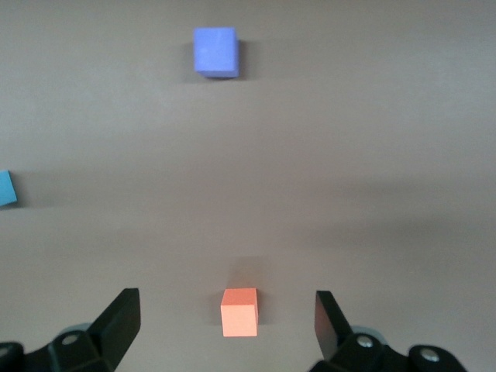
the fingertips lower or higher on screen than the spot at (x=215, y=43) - Lower.
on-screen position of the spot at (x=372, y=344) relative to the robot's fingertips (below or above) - Below.
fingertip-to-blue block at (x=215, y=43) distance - 0.39 m.
